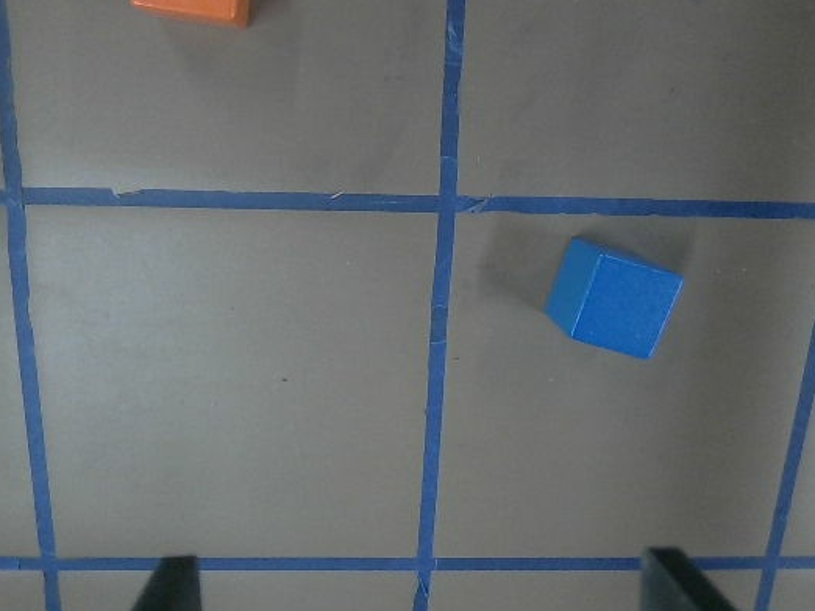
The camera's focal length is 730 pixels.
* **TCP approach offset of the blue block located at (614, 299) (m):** 0.229
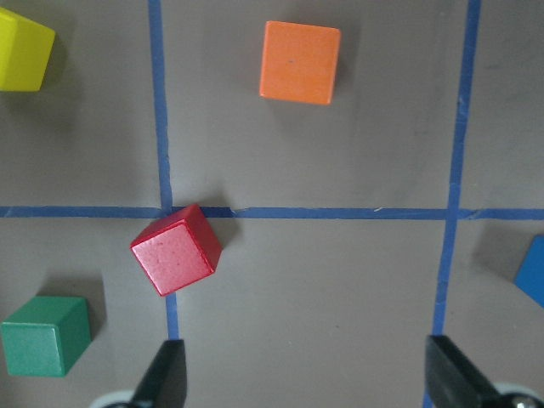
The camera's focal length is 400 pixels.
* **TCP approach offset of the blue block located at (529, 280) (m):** 0.174
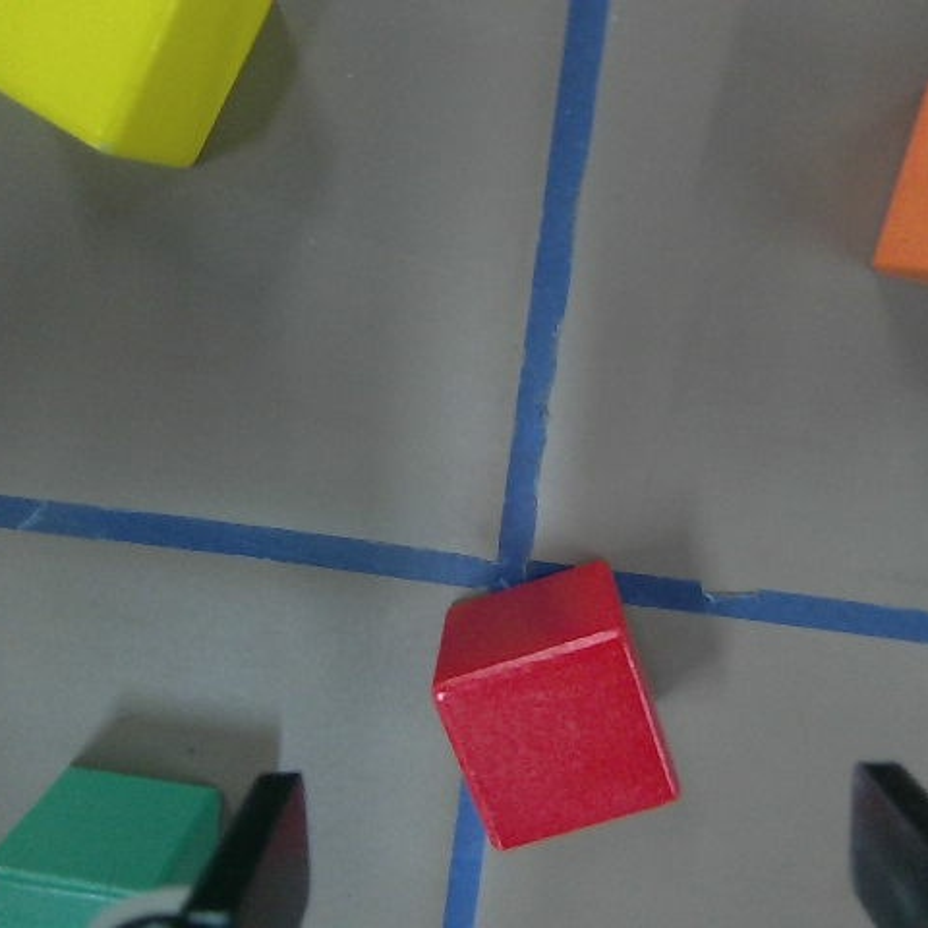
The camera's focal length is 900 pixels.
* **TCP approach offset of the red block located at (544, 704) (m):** 0.055
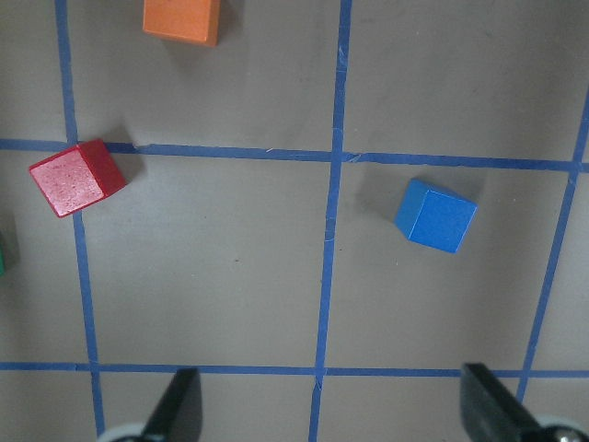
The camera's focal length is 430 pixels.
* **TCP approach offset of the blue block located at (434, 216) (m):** 0.220
